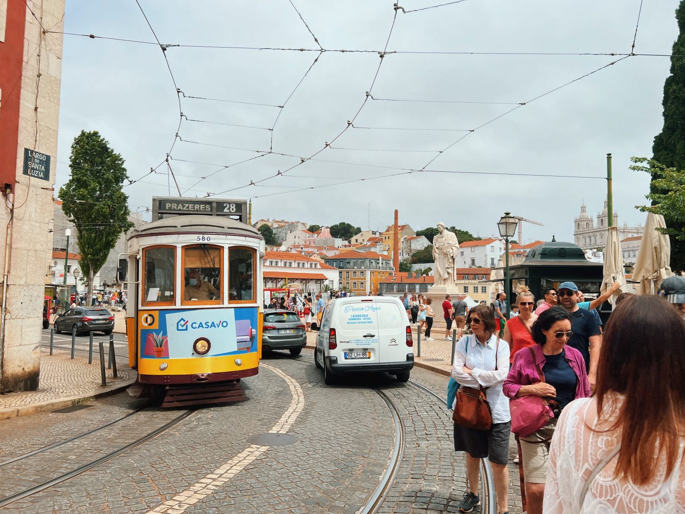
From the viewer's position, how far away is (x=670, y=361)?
167cm

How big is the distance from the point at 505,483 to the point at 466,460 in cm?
36

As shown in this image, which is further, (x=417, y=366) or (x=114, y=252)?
(x=114, y=252)

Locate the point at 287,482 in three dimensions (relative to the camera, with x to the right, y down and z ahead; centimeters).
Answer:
(-54, 221, 546)

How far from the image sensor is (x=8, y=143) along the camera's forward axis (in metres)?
10.2

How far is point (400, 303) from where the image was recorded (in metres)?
11.5

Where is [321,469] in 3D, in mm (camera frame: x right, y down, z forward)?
(-219, 2243, 5887)

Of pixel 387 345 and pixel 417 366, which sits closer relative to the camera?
pixel 387 345

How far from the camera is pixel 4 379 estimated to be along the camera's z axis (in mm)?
10188

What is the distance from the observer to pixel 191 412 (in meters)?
9.07

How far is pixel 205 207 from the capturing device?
11789 mm

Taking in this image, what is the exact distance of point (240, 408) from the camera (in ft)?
30.3

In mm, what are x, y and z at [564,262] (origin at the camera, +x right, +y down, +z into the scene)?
(8801, 217, 22109)

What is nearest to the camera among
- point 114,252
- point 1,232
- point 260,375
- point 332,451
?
point 332,451

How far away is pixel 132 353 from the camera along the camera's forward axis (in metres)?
10.4

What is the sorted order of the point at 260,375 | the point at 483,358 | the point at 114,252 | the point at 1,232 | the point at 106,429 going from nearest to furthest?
the point at 483,358, the point at 106,429, the point at 1,232, the point at 260,375, the point at 114,252

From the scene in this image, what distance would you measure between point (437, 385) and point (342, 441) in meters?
4.98

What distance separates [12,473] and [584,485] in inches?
242

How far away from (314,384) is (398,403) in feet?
8.69

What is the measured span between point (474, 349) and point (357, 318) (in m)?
6.55

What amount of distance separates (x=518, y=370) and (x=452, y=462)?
8.87ft

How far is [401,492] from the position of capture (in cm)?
520

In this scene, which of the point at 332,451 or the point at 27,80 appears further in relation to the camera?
the point at 27,80
